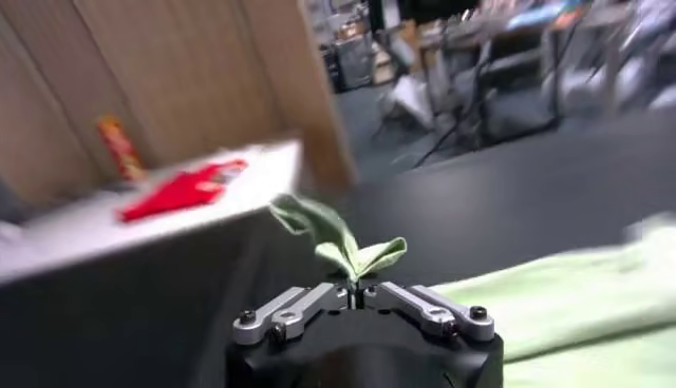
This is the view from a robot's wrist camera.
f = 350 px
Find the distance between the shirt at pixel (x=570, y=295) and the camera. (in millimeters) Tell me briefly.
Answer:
The depth of the shirt at pixel (x=570, y=295) is 287 mm.
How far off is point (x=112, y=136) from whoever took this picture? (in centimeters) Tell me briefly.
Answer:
The distance from the camera to point (x=112, y=136) is 109.0 cm.
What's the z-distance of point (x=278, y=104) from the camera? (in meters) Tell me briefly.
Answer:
The camera is separated from point (x=278, y=104) by 1.336 m.
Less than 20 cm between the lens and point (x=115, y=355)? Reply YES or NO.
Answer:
NO.
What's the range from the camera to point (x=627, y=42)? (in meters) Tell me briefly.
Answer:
The z-distance from the camera to point (x=627, y=42) is 1.676 m.
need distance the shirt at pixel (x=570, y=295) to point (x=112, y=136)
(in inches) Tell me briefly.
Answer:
Measured point to point, the shirt at pixel (x=570, y=295) and point (x=112, y=136) are 49.0 in apart.
